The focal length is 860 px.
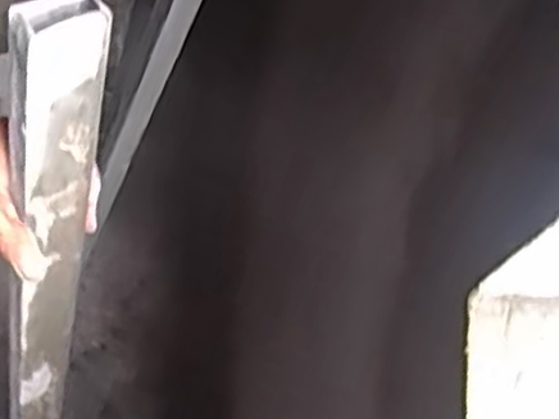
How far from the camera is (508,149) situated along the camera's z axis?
1143 mm

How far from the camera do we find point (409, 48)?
44.96 inches

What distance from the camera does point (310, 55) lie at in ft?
4.00

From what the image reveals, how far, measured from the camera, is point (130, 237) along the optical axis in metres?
1.41

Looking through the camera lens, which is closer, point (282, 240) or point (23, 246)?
point (23, 246)

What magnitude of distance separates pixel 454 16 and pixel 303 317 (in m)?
0.48

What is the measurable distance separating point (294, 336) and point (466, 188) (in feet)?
1.10

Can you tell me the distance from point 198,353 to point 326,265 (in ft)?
0.80

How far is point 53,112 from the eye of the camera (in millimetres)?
488

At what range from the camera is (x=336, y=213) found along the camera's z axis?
50.74 inches

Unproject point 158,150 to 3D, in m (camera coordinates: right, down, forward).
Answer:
(-0.195, -0.095, 1.389)

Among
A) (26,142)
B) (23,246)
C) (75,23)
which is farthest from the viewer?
(23,246)

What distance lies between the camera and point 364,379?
129.3cm

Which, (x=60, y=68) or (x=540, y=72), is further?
(x=540, y=72)

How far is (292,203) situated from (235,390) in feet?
0.98

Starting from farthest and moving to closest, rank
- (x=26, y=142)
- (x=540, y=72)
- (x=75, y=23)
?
(x=540, y=72)
(x=26, y=142)
(x=75, y=23)

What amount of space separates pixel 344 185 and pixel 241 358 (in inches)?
12.11

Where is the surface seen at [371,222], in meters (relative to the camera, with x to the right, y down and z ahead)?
(0.124, 0.020, 1.271)

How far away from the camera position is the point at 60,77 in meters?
0.47

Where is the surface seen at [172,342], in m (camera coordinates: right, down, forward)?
(-0.169, 0.213, 1.361)

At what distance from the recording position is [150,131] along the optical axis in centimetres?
138.4

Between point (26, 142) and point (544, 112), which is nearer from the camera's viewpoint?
point (26, 142)

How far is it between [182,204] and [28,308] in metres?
0.72
